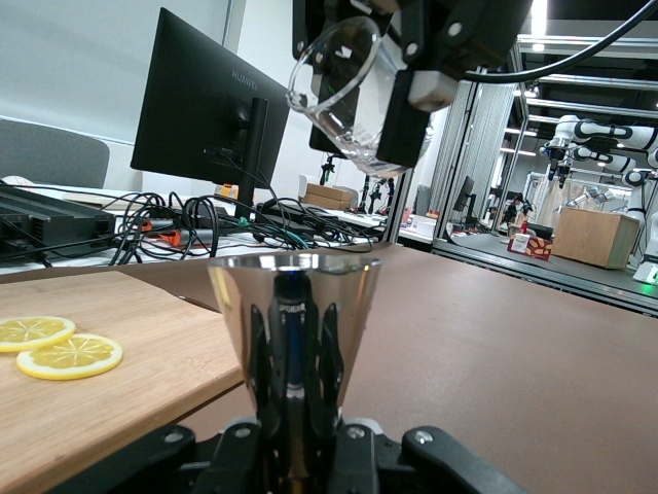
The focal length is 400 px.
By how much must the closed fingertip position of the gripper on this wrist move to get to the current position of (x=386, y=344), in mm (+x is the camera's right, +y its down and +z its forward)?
(72, 46, 300)

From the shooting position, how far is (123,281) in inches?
16.95

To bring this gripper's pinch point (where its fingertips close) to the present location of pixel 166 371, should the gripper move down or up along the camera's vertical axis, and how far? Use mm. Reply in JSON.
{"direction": "down", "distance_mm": 22}

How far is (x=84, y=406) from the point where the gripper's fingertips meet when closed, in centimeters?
14.7

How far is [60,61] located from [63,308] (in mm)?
2296

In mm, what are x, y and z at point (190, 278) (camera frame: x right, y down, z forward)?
(-194, 36, 543)

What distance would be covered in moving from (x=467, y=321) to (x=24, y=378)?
0.56 metres

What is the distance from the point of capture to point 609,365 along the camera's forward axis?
56.7 centimetres

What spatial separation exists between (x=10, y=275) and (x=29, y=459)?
12.31 inches

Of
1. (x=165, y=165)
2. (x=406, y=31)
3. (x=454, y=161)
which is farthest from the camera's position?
(x=454, y=161)

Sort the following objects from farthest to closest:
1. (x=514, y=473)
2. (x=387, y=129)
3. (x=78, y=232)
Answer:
(x=78, y=232) → (x=514, y=473) → (x=387, y=129)

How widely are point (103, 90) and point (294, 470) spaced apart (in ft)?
8.76

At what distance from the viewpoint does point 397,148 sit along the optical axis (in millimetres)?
251

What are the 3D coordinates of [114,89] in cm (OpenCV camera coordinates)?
(-126.7, -94.4, 229.1)

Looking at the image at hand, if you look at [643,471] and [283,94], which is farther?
[283,94]

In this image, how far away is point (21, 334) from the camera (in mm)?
270

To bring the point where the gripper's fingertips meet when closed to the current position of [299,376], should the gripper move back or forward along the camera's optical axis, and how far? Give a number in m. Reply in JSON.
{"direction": "back", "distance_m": 0.063}

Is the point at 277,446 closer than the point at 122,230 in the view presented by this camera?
Yes

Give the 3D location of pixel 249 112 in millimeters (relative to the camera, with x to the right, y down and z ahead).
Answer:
(-225, -374, 1070)

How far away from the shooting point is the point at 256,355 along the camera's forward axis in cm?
10.2

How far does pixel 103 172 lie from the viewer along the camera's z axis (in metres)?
1.94

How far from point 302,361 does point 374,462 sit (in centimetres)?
3.2

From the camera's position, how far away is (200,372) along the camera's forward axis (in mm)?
288

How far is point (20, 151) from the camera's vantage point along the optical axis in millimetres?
1715

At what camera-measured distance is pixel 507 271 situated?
5.160 ft

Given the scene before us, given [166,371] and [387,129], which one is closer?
[387,129]
